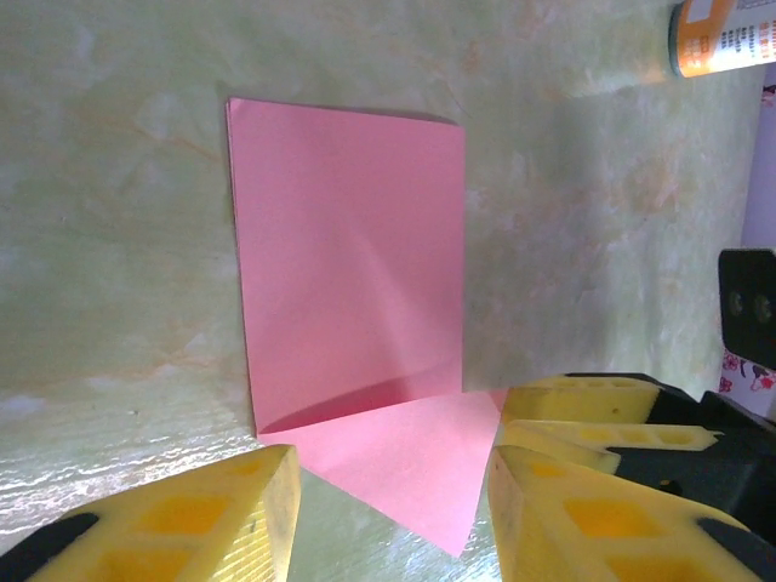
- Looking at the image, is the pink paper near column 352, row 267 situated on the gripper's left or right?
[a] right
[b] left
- b
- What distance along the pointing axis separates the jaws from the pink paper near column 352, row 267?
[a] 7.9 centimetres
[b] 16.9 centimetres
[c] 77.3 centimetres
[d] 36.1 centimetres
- a
